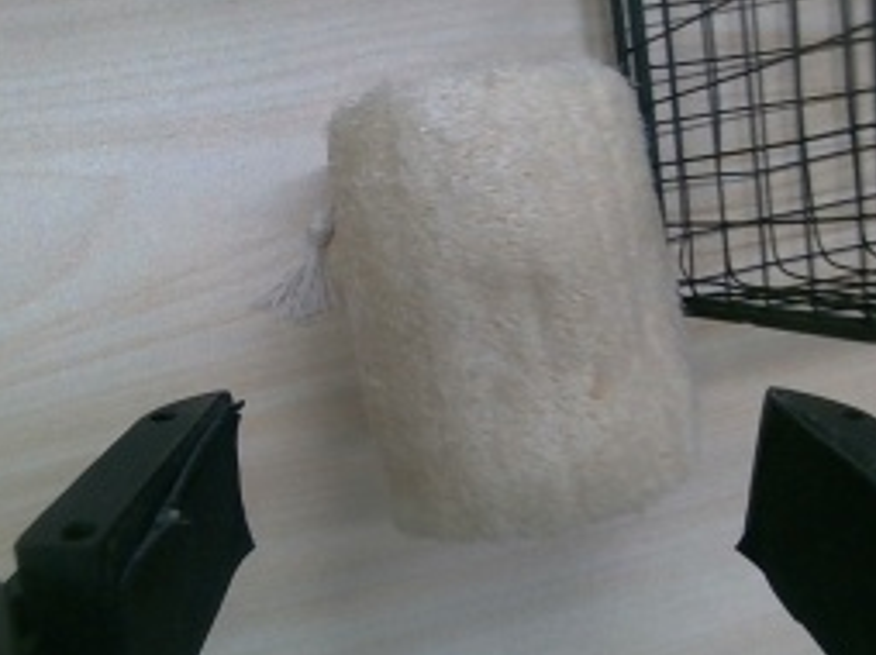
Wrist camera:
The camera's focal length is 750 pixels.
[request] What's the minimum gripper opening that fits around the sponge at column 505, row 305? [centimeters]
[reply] About 5.7 cm, judging by the image.
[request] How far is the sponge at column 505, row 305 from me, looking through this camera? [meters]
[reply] 0.119 m or so.
